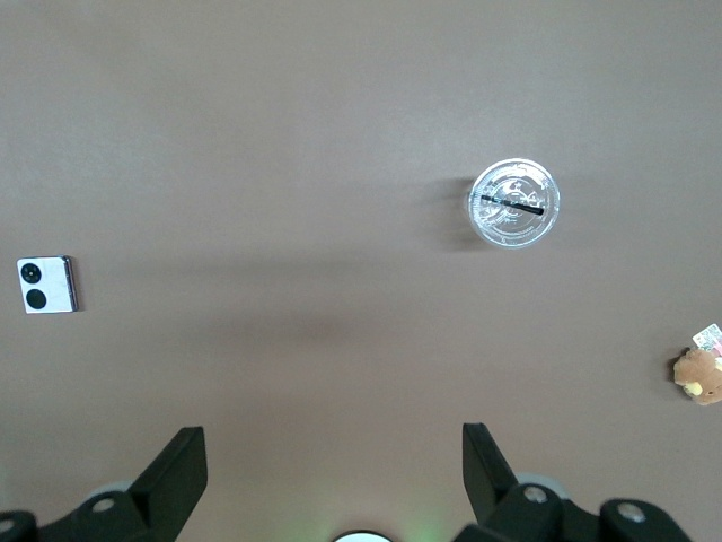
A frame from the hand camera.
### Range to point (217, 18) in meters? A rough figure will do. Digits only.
0.59

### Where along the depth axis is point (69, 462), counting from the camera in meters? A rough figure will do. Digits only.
0.73

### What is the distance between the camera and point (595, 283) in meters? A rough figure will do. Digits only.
0.62

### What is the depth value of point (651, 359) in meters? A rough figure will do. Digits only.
0.64

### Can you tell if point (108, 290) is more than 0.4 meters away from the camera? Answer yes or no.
Yes.

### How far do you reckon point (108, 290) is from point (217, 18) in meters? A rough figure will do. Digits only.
0.43

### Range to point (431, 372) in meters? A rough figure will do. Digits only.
0.66

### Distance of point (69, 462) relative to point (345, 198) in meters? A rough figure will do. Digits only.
0.65

